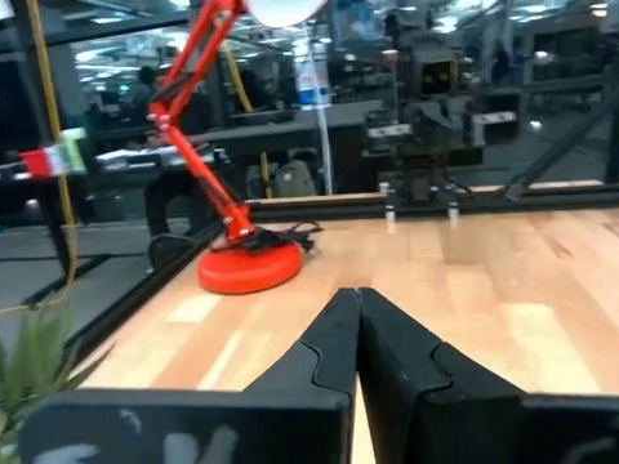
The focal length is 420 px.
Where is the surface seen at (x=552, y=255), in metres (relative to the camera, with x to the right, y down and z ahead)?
(0.316, 0.031, 0.538)

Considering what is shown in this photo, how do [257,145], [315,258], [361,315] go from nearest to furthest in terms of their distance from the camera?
1. [361,315]
2. [315,258]
3. [257,145]

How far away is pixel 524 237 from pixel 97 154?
7.634 feet

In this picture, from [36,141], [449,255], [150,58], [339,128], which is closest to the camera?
[449,255]

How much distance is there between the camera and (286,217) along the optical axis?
0.80 meters

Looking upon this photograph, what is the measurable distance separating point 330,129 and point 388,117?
1.865 feet

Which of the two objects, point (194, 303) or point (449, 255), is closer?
point (194, 303)

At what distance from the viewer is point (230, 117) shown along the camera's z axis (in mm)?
1198

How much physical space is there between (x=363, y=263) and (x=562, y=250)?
0.871ft

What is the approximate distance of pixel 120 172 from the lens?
2235 millimetres

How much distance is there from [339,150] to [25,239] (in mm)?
4202

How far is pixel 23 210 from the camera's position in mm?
4223

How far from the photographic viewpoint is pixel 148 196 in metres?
2.77

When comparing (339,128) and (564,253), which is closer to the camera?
(564,253)

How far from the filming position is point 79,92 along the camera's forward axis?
3658 mm

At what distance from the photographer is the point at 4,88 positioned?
376.9 cm

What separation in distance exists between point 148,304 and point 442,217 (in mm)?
493

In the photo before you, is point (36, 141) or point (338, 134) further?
point (36, 141)

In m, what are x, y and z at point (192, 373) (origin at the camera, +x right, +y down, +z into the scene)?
(-0.111, 0.134, 0.395)

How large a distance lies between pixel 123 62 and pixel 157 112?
342.5 centimetres

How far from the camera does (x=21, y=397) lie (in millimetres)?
260

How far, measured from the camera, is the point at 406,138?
0.51 meters

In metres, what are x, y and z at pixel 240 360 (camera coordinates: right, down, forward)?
(-0.067, 0.125, 0.407)
